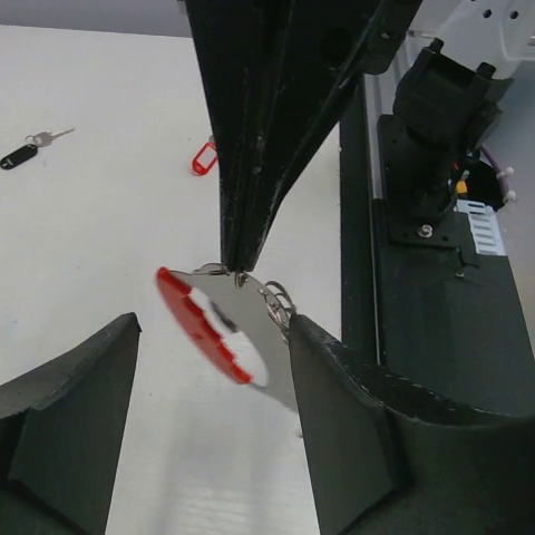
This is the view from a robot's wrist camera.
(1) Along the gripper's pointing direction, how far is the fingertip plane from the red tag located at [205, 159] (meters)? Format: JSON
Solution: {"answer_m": 0.343}
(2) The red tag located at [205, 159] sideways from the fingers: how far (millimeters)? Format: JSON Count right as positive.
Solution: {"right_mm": -11}
